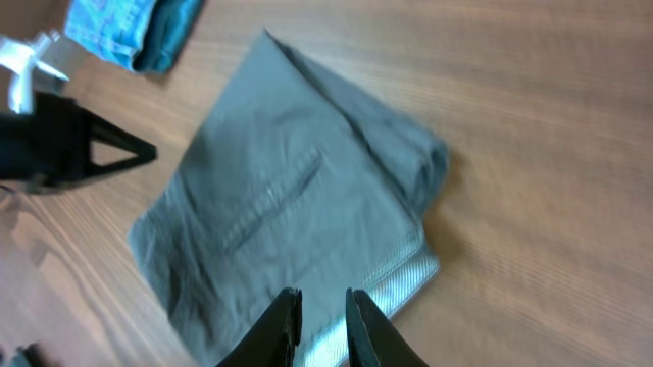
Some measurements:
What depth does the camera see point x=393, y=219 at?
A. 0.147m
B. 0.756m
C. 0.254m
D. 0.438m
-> C
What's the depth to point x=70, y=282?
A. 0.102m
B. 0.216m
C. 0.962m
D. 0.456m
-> D
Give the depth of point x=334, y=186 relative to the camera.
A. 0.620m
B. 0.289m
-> B
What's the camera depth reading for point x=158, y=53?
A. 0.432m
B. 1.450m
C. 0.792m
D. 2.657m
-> A
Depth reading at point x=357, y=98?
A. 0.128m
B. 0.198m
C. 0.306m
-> C
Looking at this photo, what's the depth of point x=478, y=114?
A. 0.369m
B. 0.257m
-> B
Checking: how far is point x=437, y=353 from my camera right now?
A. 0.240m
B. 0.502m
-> A
